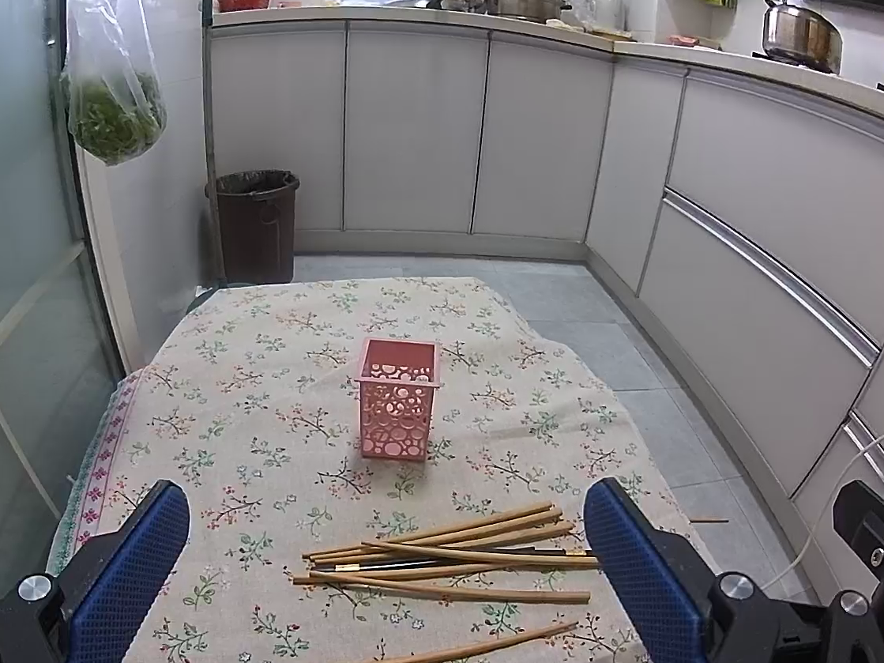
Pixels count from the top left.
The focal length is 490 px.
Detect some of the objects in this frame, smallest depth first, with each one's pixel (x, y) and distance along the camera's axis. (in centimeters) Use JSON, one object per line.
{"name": "pink plastic basket", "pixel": [396, 378], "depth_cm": 54.1}
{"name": "brown trash can", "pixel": [257, 208], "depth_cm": 121.2}

